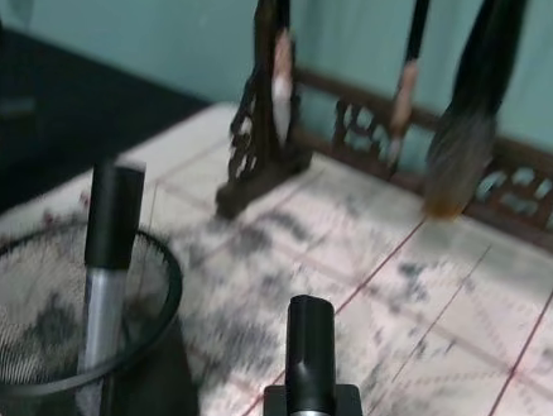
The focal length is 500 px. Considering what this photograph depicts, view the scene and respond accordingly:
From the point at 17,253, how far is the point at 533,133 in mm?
336

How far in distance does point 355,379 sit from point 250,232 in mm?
125

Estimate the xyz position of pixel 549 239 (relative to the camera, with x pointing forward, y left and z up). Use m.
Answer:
(0.310, -0.174, -0.020)

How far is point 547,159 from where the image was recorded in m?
0.269

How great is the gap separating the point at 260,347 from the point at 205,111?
0.839 feet

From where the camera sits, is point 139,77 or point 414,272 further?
point 139,77

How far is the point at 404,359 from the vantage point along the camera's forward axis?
25.5cm

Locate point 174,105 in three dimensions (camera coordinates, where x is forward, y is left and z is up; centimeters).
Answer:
(46.4, 9.3, 9.3)

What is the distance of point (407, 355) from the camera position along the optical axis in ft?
0.841

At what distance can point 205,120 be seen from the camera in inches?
17.23

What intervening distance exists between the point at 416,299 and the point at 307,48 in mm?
255

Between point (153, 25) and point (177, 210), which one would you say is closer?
point (177, 210)

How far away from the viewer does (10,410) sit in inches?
6.34

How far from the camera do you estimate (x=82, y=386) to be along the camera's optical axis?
154mm

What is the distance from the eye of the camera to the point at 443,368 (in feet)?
0.821

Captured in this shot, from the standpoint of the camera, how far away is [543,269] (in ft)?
0.997

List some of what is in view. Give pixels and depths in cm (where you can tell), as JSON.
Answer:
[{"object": "black mesh pen holder", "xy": [65, 363]}, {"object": "marker", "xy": [312, 376], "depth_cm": 15.6}]

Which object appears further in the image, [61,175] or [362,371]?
[61,175]
